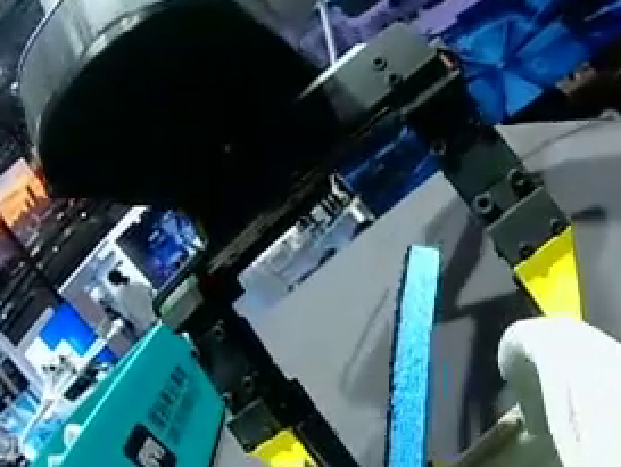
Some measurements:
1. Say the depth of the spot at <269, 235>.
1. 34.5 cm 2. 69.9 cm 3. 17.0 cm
3. 17.0 cm
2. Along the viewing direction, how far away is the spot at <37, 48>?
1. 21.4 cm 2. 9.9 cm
2. 9.9 cm
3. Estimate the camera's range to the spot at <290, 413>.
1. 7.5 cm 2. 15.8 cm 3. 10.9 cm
2. 15.8 cm
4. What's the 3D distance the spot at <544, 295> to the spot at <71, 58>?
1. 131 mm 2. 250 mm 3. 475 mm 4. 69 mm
1. 131 mm
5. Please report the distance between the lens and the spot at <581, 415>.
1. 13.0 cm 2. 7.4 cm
2. 7.4 cm
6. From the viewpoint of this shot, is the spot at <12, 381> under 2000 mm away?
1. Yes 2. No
2. No
